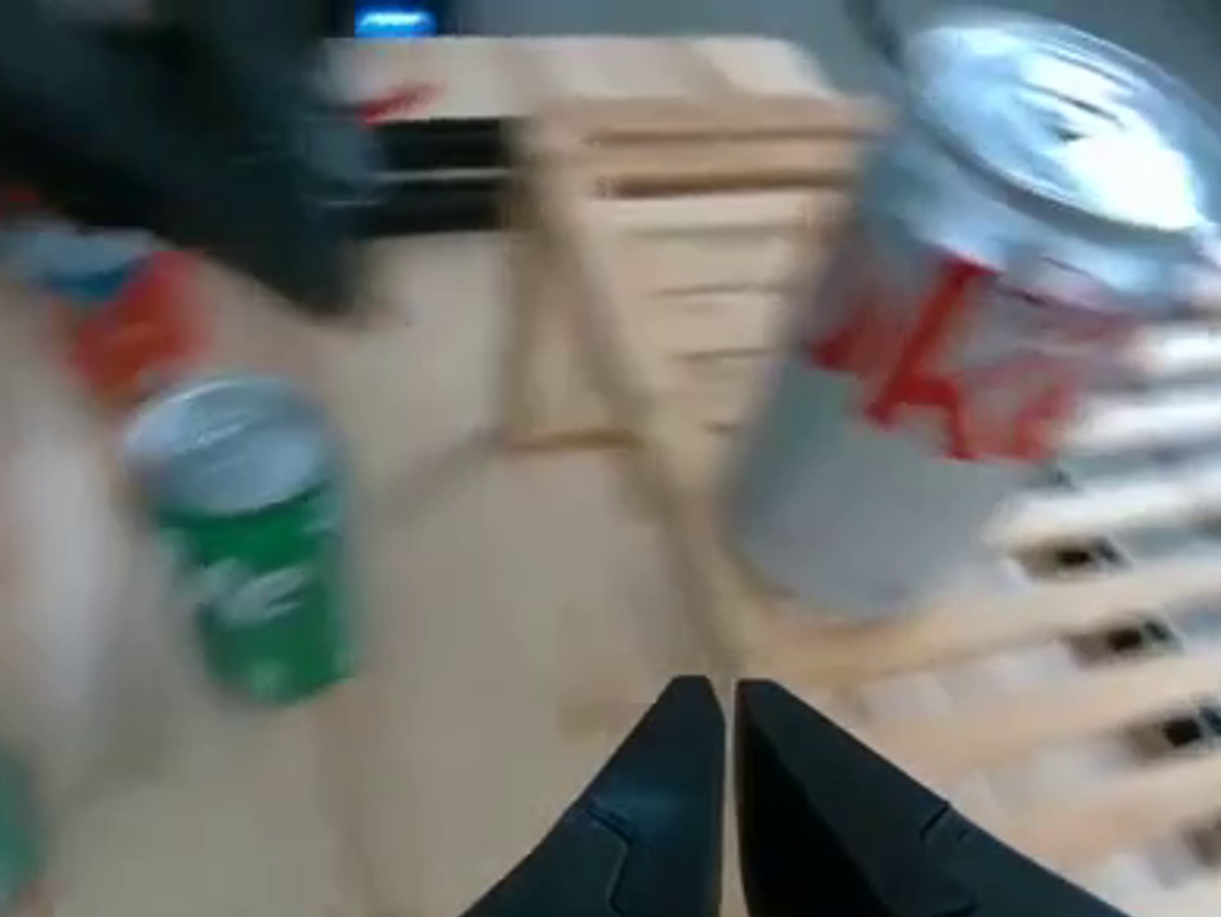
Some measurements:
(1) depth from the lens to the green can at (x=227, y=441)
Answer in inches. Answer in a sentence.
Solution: Relative to the camera, the green can at (x=227, y=441) sits at a depth of 11.8 in.
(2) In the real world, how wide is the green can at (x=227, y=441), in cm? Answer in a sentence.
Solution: A grasp on the green can at (x=227, y=441) requires a jaw opening of about 5.1 cm.
